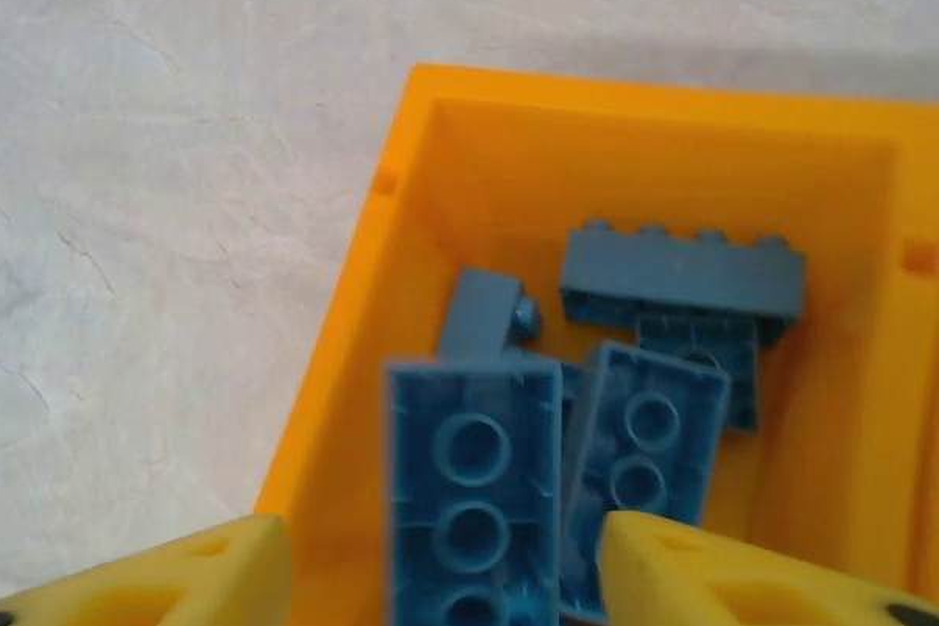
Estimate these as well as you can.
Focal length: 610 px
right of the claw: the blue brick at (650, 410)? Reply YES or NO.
YES
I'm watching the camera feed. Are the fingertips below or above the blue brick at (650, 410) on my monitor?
below
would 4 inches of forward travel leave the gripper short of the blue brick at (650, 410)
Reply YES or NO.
NO
